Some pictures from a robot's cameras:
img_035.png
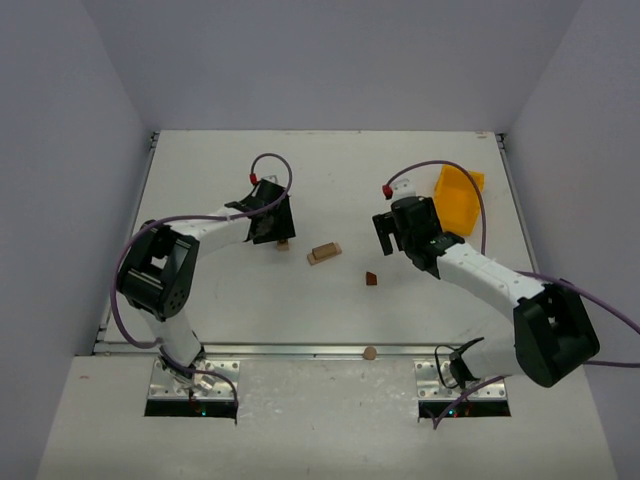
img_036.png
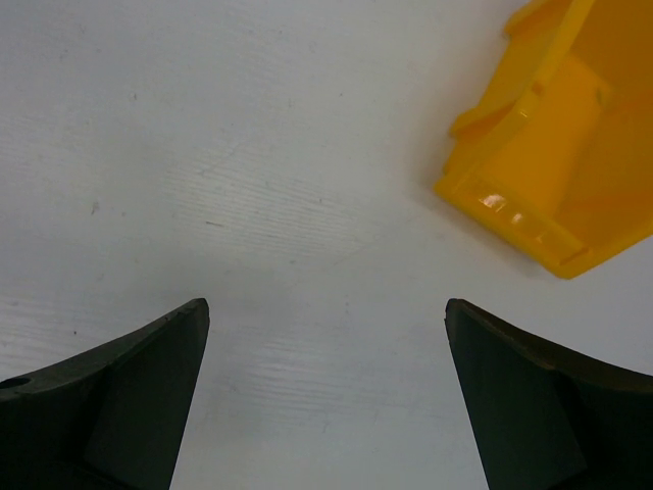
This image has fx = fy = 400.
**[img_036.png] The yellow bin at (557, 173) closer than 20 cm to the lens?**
No.

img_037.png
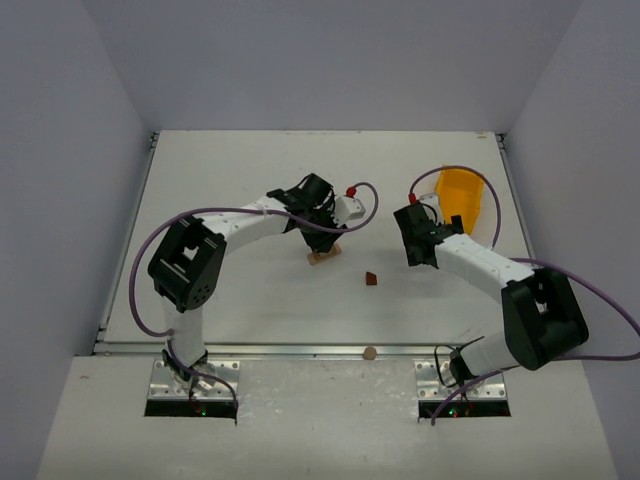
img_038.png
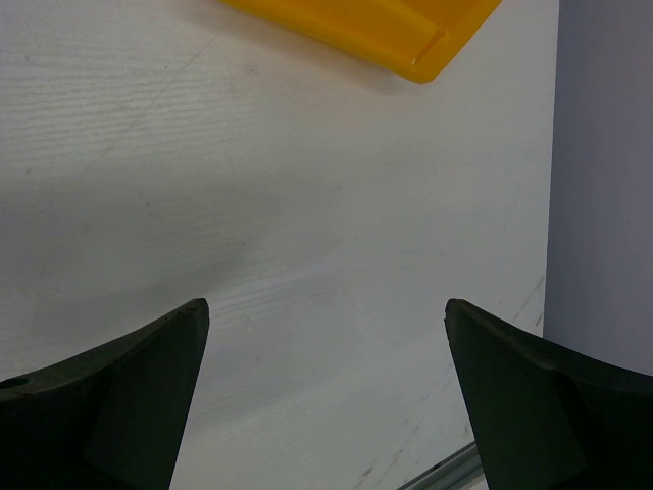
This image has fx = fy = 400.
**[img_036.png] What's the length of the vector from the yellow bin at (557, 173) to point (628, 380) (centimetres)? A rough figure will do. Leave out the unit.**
27

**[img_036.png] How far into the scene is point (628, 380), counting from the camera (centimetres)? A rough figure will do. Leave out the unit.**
7

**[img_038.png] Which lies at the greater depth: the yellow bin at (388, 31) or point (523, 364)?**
yellow bin at (388, 31)

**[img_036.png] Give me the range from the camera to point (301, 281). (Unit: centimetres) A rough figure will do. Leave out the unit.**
24

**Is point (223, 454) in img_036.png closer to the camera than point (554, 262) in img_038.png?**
Yes.

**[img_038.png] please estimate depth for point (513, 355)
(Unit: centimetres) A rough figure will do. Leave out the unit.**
10

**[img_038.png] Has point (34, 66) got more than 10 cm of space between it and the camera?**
Yes.

